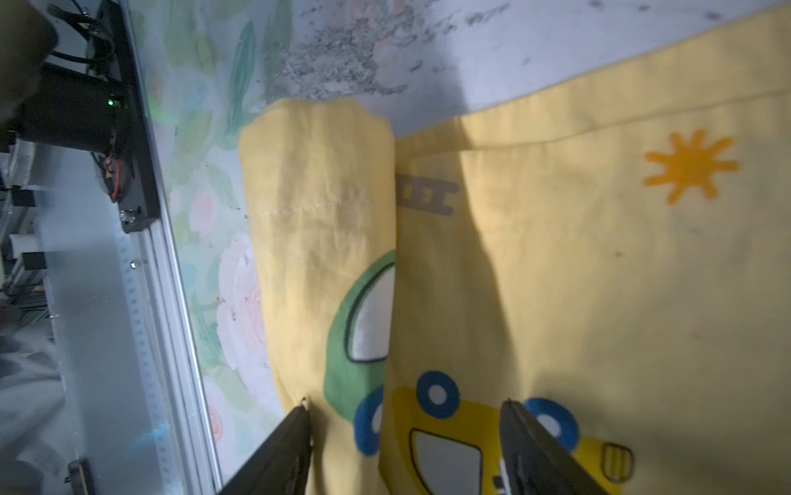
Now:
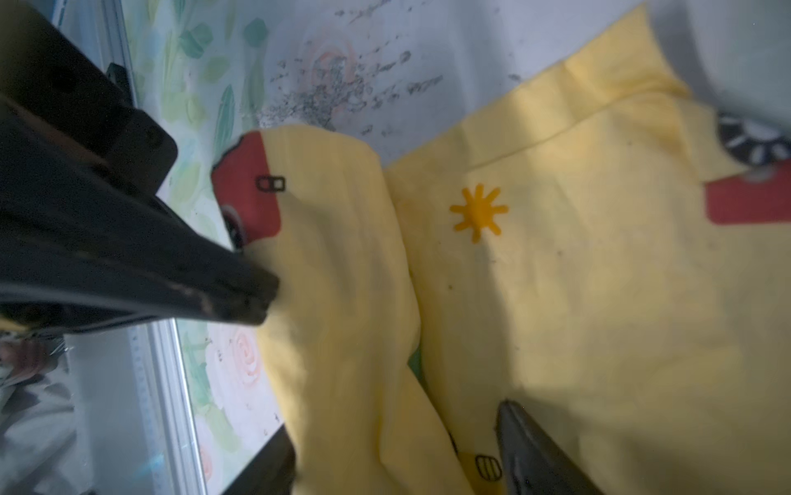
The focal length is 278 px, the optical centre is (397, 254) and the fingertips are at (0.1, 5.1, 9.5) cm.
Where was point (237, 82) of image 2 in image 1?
[259, 18]
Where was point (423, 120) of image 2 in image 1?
[483, 55]
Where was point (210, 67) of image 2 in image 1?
[226, 4]
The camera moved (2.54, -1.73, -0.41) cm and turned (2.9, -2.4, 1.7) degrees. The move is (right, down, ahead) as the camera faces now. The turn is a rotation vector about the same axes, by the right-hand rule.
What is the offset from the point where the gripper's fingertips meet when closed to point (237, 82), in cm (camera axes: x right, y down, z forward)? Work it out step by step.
In image 1: (259, 18)
Lens distortion: small
Without the rotation = (259, 18) rotated by (-2.9, 2.4, -1.7) degrees = (272, 49)
Parallax in x = 272 − 237 = 35 px
Pixels from centre = 272 − 397 = -125 px
Depth = (focal length × move right − pixels from centre × move ahead) / parallax = (278 × 2.54 − (-125) × (-0.41)) / 35 = (706.12 − 51.25) / 35 = 654.87 / 35 = 18.7 cm
Right of the camera ≈ -10.8 cm
Down from the camera ≈ -10.8 cm
From the fingertips = (right, down, depth) − fingertips = (-10.8, -10.8, 18.7) − (0.1, 5.1, 9.5) = (-10.9, -15.9, 9.2) cm
Is that point where the fingertips would close? no
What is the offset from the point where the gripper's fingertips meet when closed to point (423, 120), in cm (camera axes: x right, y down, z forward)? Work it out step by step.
In image 1: (483, 55)
Lens distortion: small
Without the rotation = (483, 55) rotated by (-2.9, 2.4, -1.7) degrees = (487, 71)
Parallax in x = 487 − 423 = 64 px
Pixels from centre = 487 − 397 = 90 px
Depth = (focal length × move right − pixels from centre × move ahead) / parallax = (278 × 2.54 − 90 × (-0.41)) / 64 = (706.12 − (-36.9)) / 64 = 743.02 / 64 = 11.6 cm
Right of the camera ≈ 1.1 cm
Down from the camera ≈ -5.2 cm
From the fingertips = (right, down, depth) − fingertips = (1.1, -5.2, 11.6) − (0.1, 5.1, 9.5) = (1.0, -10.3, 2.1) cm
Is that point where the fingertips would close? no
